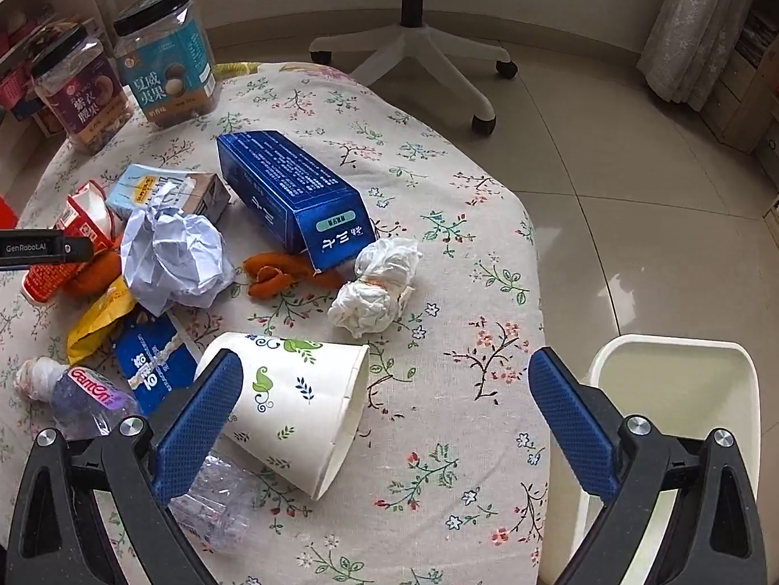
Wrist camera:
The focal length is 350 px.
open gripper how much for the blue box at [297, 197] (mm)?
around 59 millimetres

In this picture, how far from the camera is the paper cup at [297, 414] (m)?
around 0.146 metres

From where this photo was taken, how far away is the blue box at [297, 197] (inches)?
around 8.3 inches

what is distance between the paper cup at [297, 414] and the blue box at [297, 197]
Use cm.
around 12.7 centimetres

